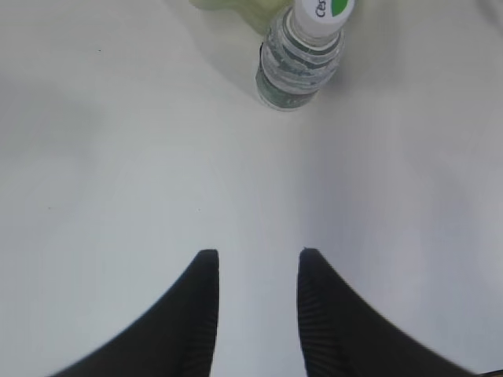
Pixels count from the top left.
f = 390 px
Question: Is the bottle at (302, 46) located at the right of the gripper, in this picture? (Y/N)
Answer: Y

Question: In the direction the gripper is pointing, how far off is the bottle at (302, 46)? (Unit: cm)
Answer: 17 cm

